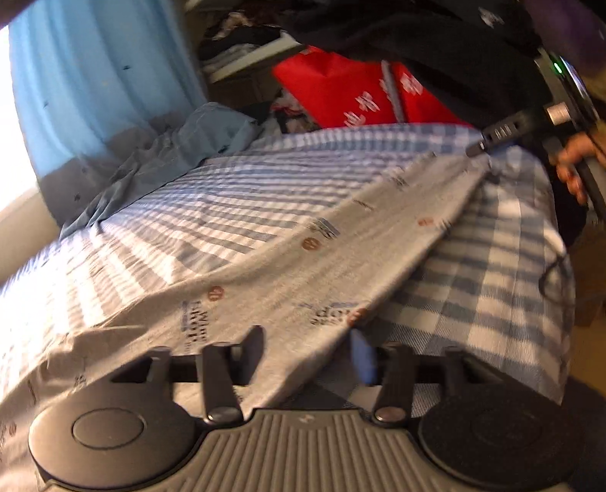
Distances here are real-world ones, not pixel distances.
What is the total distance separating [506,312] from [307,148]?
2.068 ft

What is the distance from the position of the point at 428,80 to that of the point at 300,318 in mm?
474

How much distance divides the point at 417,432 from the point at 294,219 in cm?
31.6

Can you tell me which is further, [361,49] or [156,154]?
[156,154]

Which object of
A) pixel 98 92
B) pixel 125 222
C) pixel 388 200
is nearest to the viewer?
pixel 388 200

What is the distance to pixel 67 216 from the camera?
0.953 m

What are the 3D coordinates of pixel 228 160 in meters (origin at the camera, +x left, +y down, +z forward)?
(0.243, -0.279, 0.876)

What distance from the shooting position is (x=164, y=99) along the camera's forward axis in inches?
47.43

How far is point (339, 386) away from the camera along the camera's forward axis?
150mm

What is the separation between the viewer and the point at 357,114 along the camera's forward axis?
2.003 feet

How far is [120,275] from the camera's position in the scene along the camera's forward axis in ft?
1.246

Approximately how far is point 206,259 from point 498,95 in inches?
20.78

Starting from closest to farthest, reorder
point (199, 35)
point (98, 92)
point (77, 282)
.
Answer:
point (77, 282) → point (98, 92) → point (199, 35)

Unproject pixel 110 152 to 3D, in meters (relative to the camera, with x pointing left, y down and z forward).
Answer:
(0.910, -0.460, 1.074)

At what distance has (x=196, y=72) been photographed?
111.6 cm

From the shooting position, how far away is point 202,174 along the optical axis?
826mm

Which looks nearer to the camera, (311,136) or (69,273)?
(69,273)

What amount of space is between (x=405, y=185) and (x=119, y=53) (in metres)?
1.521

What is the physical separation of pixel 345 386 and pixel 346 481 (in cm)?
12.0

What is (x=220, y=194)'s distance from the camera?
1.857 feet

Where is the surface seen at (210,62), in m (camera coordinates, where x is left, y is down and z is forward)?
(0.458, -0.916, 1.146)

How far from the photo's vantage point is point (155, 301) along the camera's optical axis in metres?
0.222

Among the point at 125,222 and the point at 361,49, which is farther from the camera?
the point at 125,222
